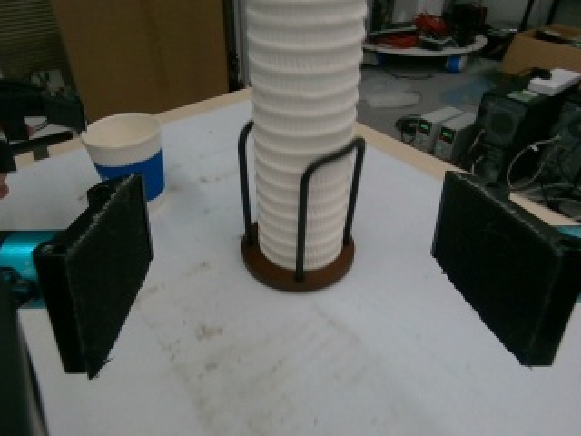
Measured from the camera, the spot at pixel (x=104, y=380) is 0.28 meters away.
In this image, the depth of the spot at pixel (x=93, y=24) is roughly 1.62 meters.
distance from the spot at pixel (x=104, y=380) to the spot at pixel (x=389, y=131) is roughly 1.94 meters
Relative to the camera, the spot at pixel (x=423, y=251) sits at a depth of 0.39 meters.
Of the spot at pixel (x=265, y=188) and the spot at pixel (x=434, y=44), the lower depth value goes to the spot at pixel (x=265, y=188).
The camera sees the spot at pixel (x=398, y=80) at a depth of 2.61 meters.
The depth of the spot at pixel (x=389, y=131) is 2.03 meters.
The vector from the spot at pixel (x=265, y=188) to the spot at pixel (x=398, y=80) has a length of 2.56 meters.
